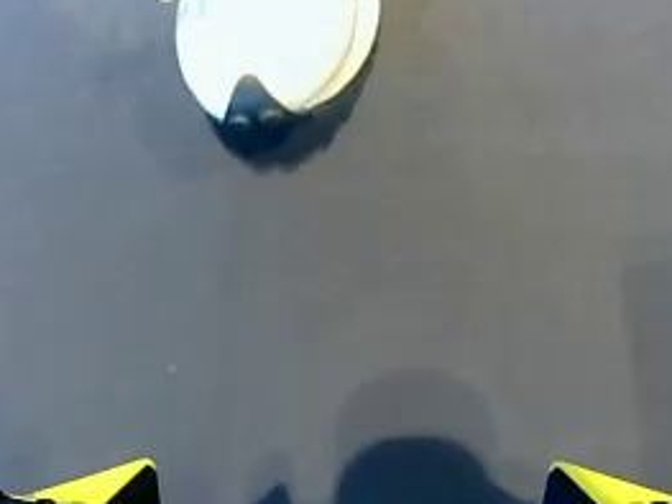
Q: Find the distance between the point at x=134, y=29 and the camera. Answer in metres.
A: It's about 0.320 metres away.
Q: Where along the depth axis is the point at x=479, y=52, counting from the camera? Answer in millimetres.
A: 276 millimetres.
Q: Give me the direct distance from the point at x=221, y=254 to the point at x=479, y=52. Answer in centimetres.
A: 17.6 centimetres or so.
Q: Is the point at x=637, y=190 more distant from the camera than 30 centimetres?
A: No.
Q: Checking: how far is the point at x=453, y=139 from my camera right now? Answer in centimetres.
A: Roughly 26.1 centimetres from the viewpoint.
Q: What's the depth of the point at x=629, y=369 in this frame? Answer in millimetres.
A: About 214 millimetres from the camera.
